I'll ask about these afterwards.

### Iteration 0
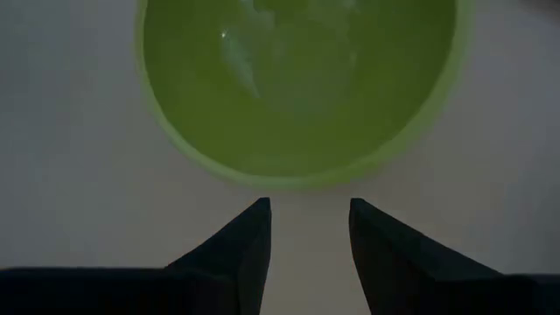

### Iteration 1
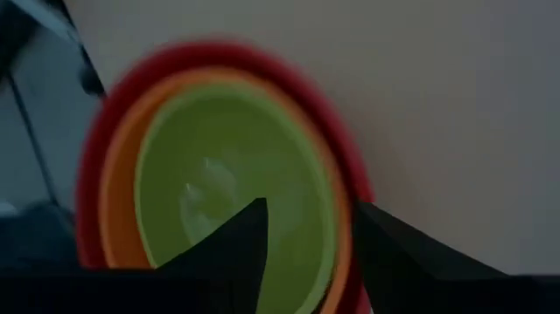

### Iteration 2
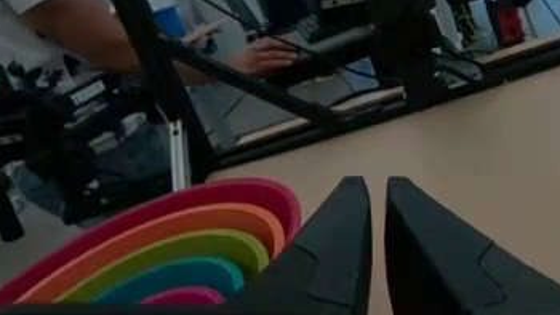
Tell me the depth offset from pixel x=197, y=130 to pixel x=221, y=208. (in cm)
-37.9
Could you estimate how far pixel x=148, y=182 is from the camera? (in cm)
89.7
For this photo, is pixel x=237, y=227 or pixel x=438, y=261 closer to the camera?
pixel x=438, y=261
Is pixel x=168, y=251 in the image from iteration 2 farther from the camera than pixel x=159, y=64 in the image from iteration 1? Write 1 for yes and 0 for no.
1
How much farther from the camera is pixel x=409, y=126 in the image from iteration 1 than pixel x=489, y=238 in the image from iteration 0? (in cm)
3.3
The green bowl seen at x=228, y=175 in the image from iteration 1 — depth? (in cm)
23.3
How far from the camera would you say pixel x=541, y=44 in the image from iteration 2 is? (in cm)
72.3
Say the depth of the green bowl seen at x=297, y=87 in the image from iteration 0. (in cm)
22.5
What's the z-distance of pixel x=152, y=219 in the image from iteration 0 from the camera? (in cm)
25.0
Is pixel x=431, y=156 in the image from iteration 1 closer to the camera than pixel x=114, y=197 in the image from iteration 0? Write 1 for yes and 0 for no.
1
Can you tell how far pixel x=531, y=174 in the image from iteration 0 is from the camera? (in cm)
19.3
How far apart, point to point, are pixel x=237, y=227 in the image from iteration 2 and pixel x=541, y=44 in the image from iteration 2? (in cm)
56.8
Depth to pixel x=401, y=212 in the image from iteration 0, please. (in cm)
20.9
